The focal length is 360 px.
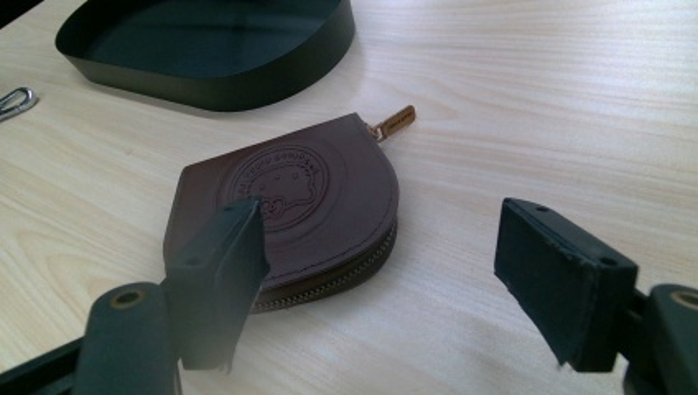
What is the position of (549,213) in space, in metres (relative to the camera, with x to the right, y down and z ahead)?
(0.049, 0.004, 0.086)

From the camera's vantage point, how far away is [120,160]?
0.247m

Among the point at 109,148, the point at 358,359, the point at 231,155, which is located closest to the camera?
the point at 358,359

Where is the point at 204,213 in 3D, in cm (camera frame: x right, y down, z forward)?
(-6.6, 0.7, 16.4)

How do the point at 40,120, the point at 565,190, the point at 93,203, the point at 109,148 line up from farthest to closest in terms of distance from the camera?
the point at 40,120 > the point at 109,148 > the point at 93,203 > the point at 565,190

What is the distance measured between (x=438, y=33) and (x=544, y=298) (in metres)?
0.218

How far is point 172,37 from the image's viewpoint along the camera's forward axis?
13.20 inches

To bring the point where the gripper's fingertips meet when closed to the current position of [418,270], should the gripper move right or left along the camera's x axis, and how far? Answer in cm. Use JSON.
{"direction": "right", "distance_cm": 2.2}

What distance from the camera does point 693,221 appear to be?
0.466 feet

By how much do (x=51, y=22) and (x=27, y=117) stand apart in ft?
0.690

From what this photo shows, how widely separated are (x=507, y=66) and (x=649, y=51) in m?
0.072

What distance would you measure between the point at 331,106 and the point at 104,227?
0.157 meters

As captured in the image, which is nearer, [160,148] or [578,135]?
[578,135]

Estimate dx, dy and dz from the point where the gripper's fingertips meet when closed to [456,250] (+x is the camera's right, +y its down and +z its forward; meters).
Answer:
(0.039, 0.017, 0.045)

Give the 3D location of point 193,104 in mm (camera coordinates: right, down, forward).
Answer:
(-112, -67, 259)

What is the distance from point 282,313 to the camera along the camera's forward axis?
0.159m

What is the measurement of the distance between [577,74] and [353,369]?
0.195 metres

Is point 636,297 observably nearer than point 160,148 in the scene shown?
Yes

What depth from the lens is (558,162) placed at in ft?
0.561

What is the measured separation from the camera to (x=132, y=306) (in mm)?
62

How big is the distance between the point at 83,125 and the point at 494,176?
0.308m

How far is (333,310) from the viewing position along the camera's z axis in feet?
0.507

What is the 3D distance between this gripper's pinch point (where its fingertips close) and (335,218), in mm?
41

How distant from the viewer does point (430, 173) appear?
0.184m

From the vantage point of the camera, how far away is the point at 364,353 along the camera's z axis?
142 mm

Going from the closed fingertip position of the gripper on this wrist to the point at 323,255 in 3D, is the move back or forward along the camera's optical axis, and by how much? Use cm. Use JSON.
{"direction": "forward", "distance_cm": 2.9}
